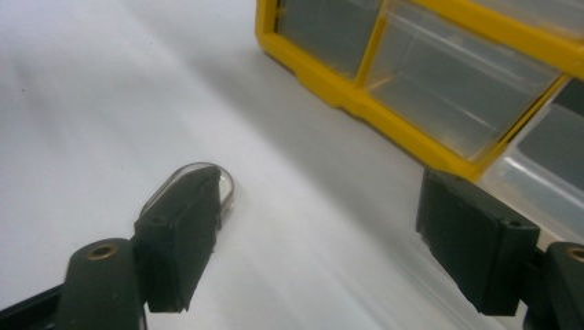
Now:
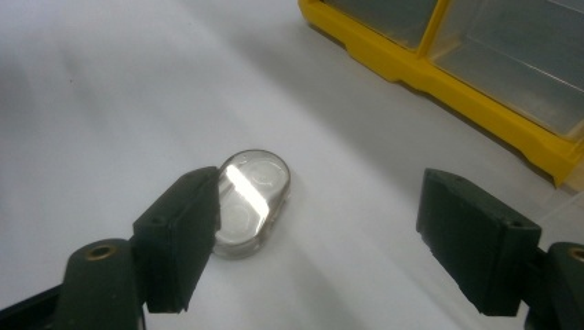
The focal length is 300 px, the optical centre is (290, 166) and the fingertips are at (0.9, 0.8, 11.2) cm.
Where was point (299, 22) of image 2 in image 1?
[255, 49]
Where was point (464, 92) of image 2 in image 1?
[393, 120]
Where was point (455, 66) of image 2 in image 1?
[386, 97]
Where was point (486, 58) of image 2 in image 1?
[410, 92]
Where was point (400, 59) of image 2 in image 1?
[340, 89]
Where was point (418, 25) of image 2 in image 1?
[356, 60]
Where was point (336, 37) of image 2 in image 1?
[287, 65]
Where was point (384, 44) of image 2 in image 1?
[328, 75]
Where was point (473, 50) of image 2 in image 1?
[402, 84]
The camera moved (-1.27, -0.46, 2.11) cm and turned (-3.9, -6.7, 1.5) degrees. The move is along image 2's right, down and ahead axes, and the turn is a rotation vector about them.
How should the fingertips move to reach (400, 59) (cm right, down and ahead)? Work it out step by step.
Same point in image 1: (340, 89)
Lens distortion: small
Corrected for the turn = (340, 89) rotated by (3.9, 6.7, -1.5) degrees = (376, 63)
Disparity in x = 376 − 400 = -24 px
Pixels from centre = 376 − 290 = 86 px
Depth = (focal length × move right − pixels from centre × move ahead) ÷ disparity = (300 × (-1.27) − 86 × 2.11) ÷ (-24) = (-381 − 181.46) ÷ (-24) = -562.46 ÷ (-24) = 23.4 cm
Right of the camera = (x − centre x) × depth ÷ focal length = (400 − 290) × 23.4 ÷ 300 = 8.6 cm
Down from the camera = (y − centre y) × depth ÷ focal length = (59 − 166) × 23.4 ÷ 300 = -8.3 cm
Offset = (right, down, depth) − fingertips = (8.6, -8.3, 23.4) − (0.9, 0.8, 11.2) = (7.7, -9.1, 12.2) cm
Is that point where the fingertips would close? no
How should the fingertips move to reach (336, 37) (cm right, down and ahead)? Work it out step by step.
Same point in image 1: (287, 65)
Lens distortion: small
Corrected for the turn = (287, 65) rotated by (3.9, 6.7, -1.5) degrees = (320, 41)
Disparity in x = 320 − 336 = -16 px
Pixels from centre = 320 − 290 = 30 px
Depth = (focal length × move right − pixels from centre × move ahead) ÷ disparity = (300 × (-1.27) − 30 × 2.11) ÷ (-16) = (-381 − 63.3) ÷ (-16) = -444.3 ÷ (-16) = 27.8 cm
Right of the camera = (x − centre x) × depth ÷ focal length = (336 − 290) × 27.8 ÷ 300 = 4.3 cm
Down from the camera = (y − centre y) × depth ÷ focal length = (37 − 166) × 27.8 ÷ 300 = -12.0 cm
Offset = (right, down, depth) − fingertips = (4.3, -12.0, 27.8) − (0.9, 0.8, 11.2) = (3.4, -12.8, 16.6) cm
Is that point where the fingertips would close? no
